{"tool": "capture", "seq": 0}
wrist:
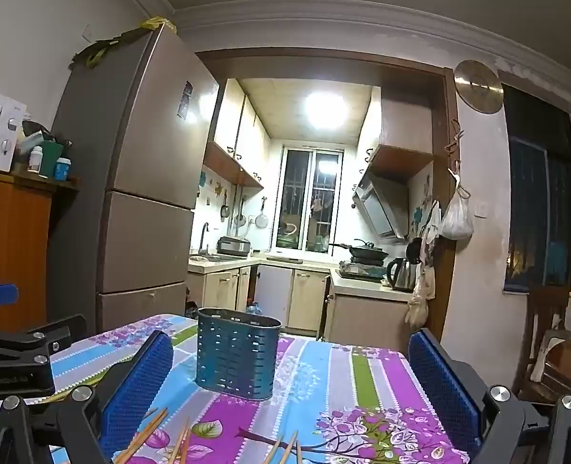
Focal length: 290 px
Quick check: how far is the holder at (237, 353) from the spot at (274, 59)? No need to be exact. about 163 centimetres
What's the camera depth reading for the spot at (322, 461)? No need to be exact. about 29 centimetres
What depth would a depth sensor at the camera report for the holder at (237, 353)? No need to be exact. about 45 centimetres
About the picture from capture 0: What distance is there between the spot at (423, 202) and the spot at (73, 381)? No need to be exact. about 205 centimetres
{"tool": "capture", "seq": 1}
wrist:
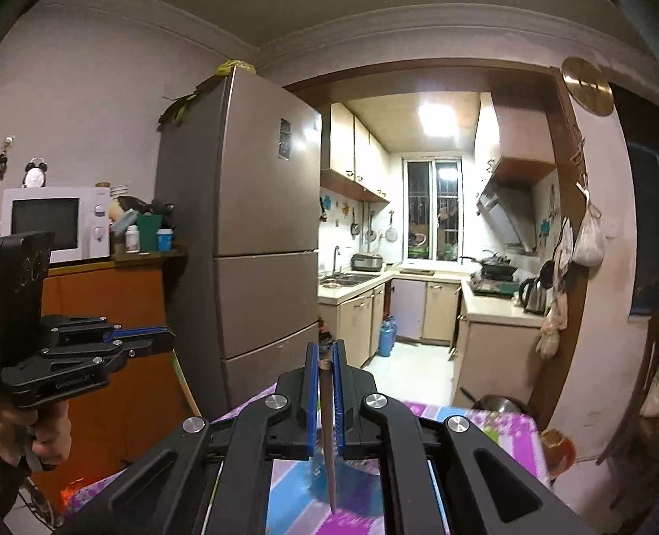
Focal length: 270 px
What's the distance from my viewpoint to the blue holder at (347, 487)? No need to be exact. about 30 centimetres
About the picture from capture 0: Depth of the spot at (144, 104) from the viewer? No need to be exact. about 90 centimetres
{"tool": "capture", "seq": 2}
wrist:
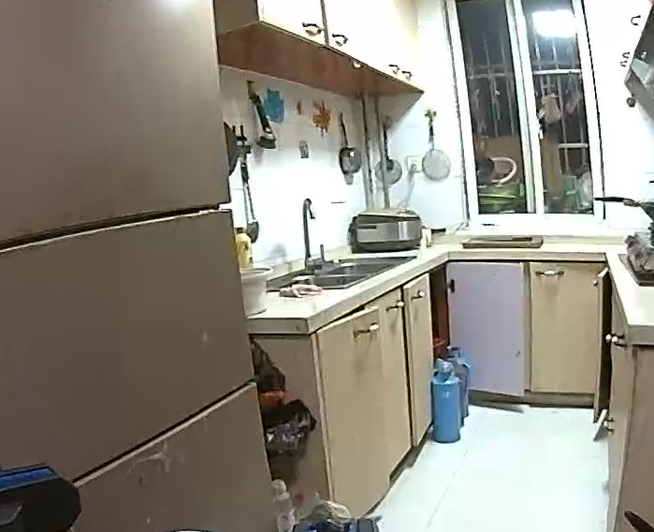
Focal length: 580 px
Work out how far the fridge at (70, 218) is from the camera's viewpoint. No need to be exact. about 76 centimetres
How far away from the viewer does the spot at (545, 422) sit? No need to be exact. about 250 centimetres
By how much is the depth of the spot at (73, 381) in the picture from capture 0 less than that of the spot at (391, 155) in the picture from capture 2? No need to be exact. 287 centimetres
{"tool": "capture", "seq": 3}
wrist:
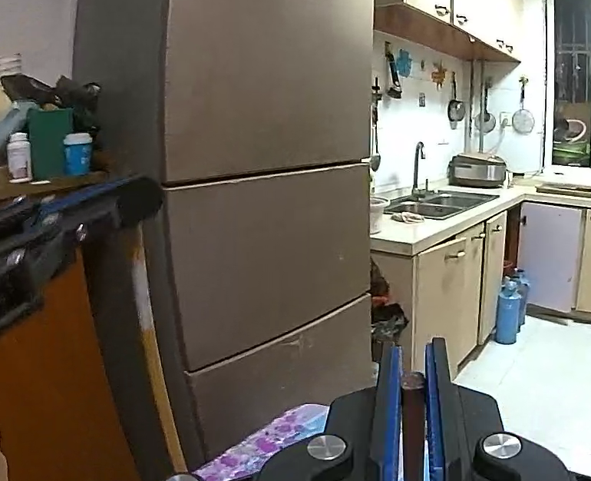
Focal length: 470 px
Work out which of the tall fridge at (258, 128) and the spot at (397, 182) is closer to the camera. the tall fridge at (258, 128)
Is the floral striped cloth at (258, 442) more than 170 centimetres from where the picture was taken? no
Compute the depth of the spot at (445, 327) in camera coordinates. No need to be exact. about 186 centimetres
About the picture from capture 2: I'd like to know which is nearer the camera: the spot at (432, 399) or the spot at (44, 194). the spot at (44, 194)
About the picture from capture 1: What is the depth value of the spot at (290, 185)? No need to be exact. about 104 centimetres
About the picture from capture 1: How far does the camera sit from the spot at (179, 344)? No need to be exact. about 99 centimetres
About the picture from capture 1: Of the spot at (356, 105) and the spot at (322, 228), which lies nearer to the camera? the spot at (356, 105)
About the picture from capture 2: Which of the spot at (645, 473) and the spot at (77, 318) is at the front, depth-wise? the spot at (77, 318)
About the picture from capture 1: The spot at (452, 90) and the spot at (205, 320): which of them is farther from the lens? the spot at (452, 90)
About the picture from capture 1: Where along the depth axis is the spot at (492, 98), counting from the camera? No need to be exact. about 111 centimetres
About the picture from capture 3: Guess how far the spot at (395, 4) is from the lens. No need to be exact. about 161 centimetres
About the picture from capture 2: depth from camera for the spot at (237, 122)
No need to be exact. about 220 centimetres
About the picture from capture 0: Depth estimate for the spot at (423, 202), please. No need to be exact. about 186 centimetres
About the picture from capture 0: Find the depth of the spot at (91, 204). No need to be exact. about 87 centimetres
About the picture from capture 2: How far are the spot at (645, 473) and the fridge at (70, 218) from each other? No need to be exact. about 131 centimetres
